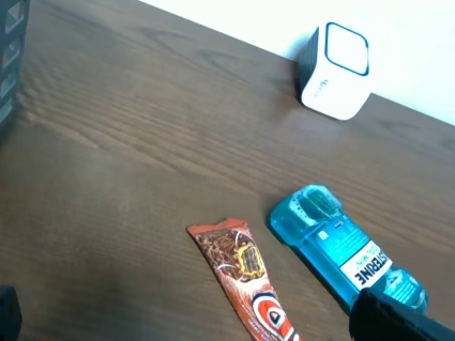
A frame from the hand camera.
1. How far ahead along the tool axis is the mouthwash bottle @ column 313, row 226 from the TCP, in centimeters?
~17 centimeters
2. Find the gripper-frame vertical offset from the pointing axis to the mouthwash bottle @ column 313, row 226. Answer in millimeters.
down 86 millimeters
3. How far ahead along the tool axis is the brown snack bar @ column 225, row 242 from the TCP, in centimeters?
~15 centimeters
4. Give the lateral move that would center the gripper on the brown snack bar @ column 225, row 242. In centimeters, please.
right 3 centimeters
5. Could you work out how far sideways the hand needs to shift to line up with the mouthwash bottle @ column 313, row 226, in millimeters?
right 109 millimeters
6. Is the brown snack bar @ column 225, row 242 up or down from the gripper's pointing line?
down
